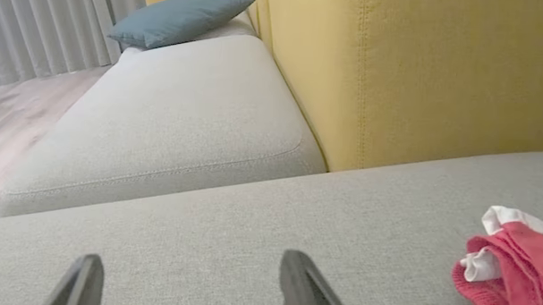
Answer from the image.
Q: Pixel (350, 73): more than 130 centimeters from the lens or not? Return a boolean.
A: False
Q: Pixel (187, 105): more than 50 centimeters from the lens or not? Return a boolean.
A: True
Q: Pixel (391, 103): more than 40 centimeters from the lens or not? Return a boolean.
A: True
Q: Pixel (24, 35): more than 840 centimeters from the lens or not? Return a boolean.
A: False
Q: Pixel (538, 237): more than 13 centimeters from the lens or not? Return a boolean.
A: True
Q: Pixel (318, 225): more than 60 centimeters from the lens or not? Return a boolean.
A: False
